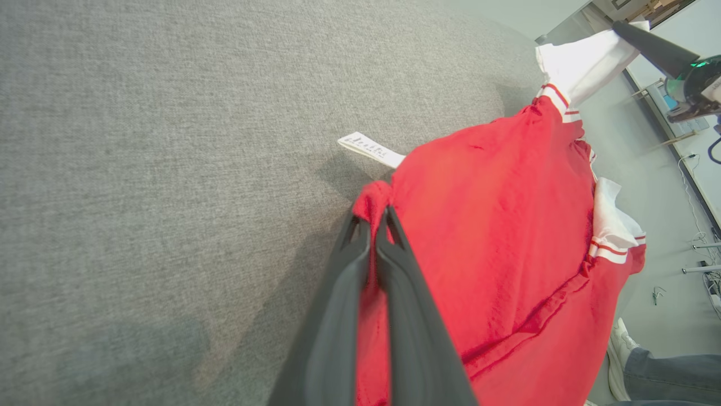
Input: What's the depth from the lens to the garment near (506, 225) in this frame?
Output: about 20.8cm
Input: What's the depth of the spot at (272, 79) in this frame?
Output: about 15.6cm
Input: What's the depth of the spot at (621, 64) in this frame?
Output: about 25.9cm
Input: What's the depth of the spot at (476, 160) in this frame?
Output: about 20.8cm
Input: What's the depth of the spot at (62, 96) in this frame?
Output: about 10.2cm
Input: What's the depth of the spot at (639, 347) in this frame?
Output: about 80.5cm
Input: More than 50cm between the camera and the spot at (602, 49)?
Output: no
